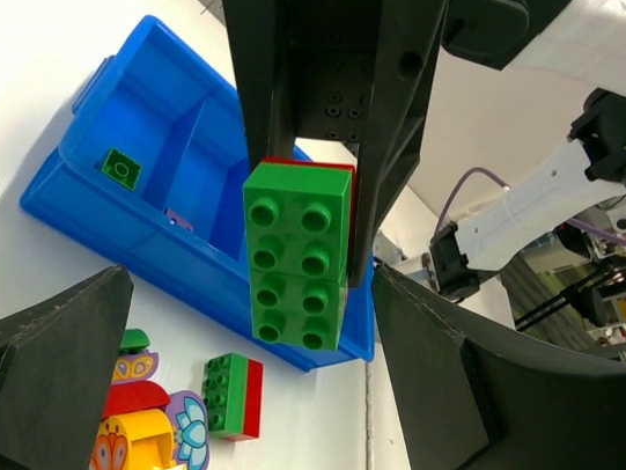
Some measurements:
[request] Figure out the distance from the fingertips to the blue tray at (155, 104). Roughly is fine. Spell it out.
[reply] Thirty-seven centimetres
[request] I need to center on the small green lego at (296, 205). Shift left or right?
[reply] Right
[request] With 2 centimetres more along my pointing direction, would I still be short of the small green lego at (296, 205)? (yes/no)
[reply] No
